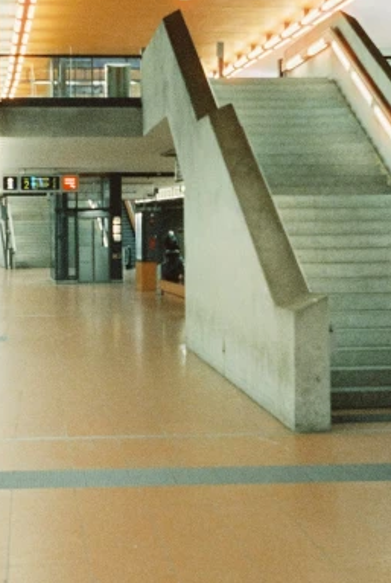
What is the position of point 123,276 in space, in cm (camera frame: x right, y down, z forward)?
(-205, -44, 2950)

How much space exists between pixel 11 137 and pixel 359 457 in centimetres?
1403

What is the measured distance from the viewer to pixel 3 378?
989 cm

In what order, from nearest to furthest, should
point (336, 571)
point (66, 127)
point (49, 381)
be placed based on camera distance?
point (336, 571), point (49, 381), point (66, 127)

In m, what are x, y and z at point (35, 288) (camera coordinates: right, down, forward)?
(-3.82, -0.08, 24.56)

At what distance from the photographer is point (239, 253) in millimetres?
8821

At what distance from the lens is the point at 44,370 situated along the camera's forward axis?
1040cm

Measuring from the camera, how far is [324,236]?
10.4 metres

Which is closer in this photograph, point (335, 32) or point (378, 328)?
point (378, 328)

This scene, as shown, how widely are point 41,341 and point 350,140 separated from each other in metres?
4.65

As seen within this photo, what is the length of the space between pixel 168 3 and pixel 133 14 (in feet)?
5.42

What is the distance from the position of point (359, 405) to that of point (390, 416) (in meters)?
0.36

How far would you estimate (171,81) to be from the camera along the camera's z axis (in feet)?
44.6

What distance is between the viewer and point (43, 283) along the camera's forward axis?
87.1 feet

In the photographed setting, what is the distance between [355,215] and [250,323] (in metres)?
2.84

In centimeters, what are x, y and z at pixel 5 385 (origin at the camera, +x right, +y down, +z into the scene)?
(-174, 86, 942)

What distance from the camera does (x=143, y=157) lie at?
22476 mm

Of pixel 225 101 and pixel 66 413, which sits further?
pixel 225 101

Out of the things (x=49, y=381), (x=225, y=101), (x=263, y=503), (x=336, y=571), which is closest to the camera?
(x=336, y=571)

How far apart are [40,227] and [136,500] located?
110ft

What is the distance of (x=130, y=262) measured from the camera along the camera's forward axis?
38.0 m

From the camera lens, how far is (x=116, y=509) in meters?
5.47

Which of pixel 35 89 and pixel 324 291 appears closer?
pixel 324 291
